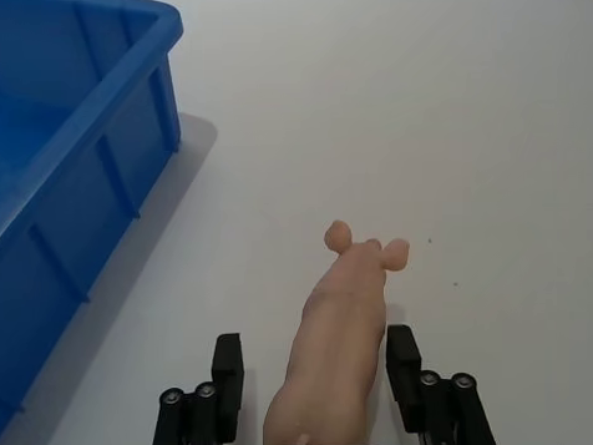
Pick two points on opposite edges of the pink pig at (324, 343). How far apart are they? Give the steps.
True size ≈ 2.6 cm
Opposite edges: (296, 335), (377, 359)
Size in the image = √((377 − 296)² + (359 − 335)²) = 84 px
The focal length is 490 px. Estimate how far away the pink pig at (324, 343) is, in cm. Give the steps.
Distance from the camera = focal length × true size ÷ size in the image = 490 × 2.6 ÷ 84 = 15.2 cm
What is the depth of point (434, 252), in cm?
23.1
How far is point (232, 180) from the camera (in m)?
0.255
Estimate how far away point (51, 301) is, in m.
0.182
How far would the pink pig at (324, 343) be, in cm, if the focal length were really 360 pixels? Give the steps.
Distance from the camera = focal length × true size ÷ size in the image = 360 × 2.6 ÷ 84 = 11.1 cm
